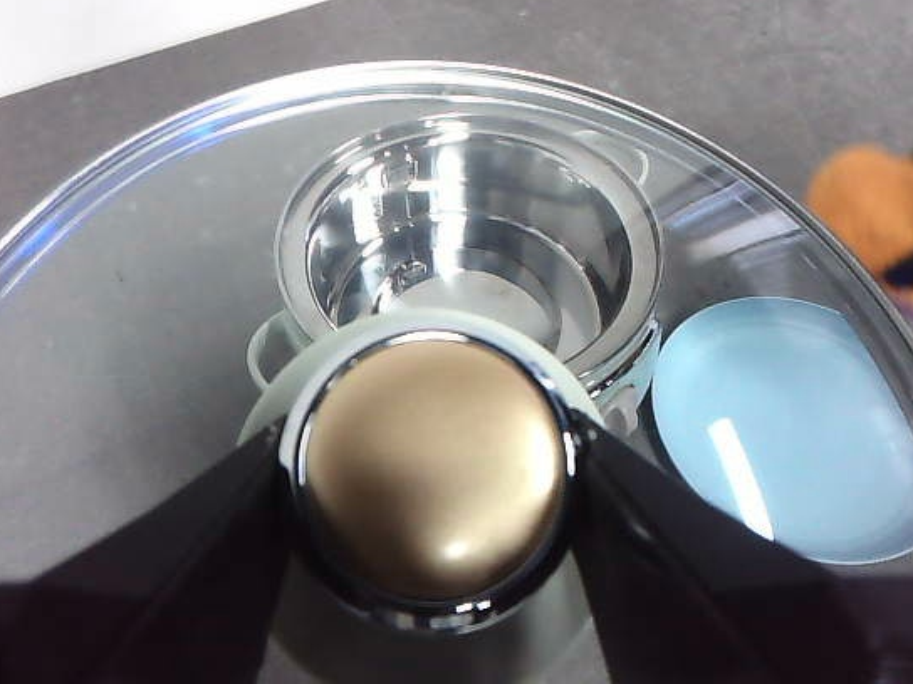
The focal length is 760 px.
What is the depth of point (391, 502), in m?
0.10
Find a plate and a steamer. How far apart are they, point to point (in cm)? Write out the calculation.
Plate: pixel (787, 423), depth ~ 52.9 cm
Steamer: pixel (469, 238), depth ~ 58.2 cm
Difference across the image ~ 25.4 cm
Depth difference = 58.2 - 52.9 = 5.3 cm
Straight-line distance = sqrt(difference across the image**2 + depth difference**2) = sqrt(25.4**2 + 5.3**2) = 25.9 cm
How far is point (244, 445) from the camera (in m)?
0.12
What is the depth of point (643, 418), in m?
0.54
